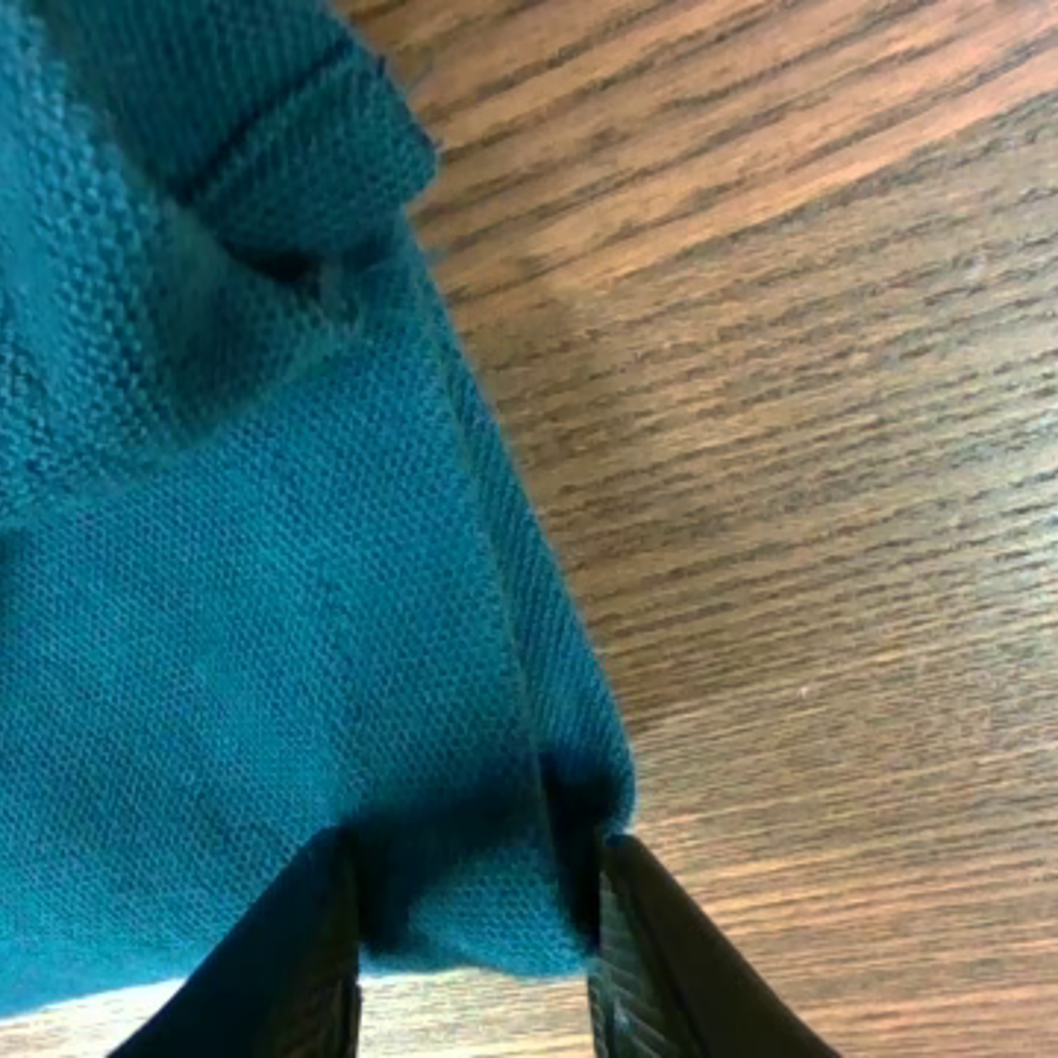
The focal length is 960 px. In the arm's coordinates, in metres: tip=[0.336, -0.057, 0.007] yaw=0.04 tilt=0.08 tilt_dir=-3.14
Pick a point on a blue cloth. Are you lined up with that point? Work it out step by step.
Blue cloth: pixel (66, 603)
Going straight down, the gripper lands at: (489, 867)
Error right in the image ≈ -0.046 m
Error up in the image ≈ 0.022 m
Image right, in the arm's axes = (cos(yaw), sin(yaw)) = (cos(0.04), sin(0.04)) = (0.999, 0.040)
Image up, in the arm's axes = (-sin(yaw), cos(yaw)) = (-0.040, 0.999)
Move = error right × image right + error up × image up = -0.046 × (0.999, 0.040) + 0.022 × (-0.040, 0.999) = (-0.047, 0.020) m
Goal = tip + move = (0.336, -0.057) + (-0.047, 0.020) = (0.289, -0.037) m
Length of the move = √((-0.047)² + 0.020²) = 0.051 m
Lined up (within 0.02 m)? 0.051 ≥ 0.02, so no
